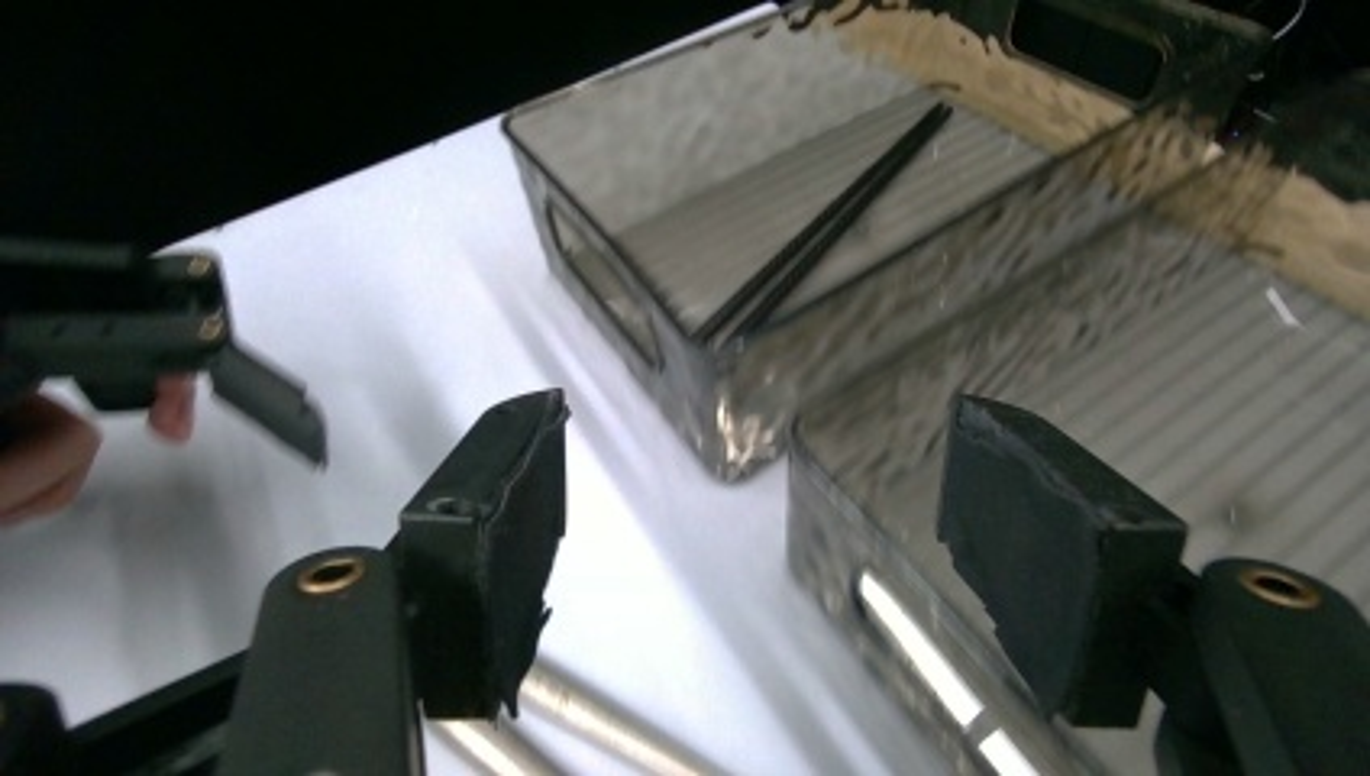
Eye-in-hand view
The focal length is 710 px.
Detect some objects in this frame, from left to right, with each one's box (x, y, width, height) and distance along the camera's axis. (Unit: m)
1. clear plastic bin: [504, 0, 763, 479], 0.340 m
2. black chopstick: [695, 103, 258, 240], 0.308 m
3. clear plastic bin: [788, 78, 582, 695], 0.269 m

